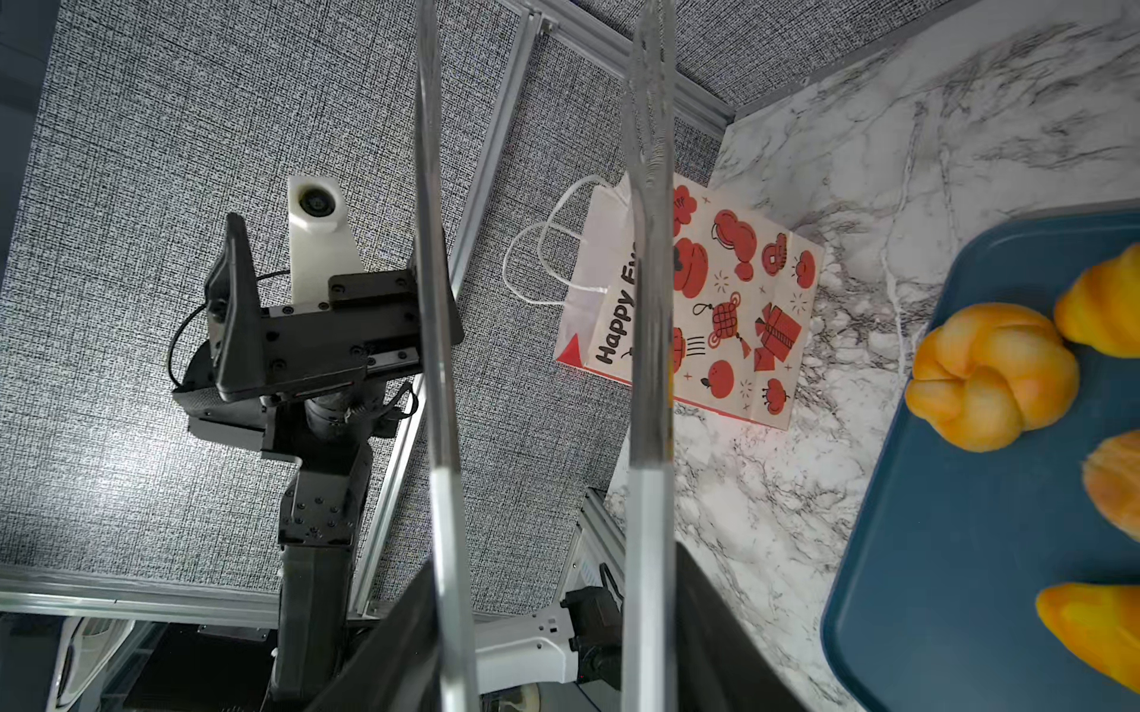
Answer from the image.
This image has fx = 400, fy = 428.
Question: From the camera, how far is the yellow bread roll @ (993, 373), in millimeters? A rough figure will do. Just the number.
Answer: 281

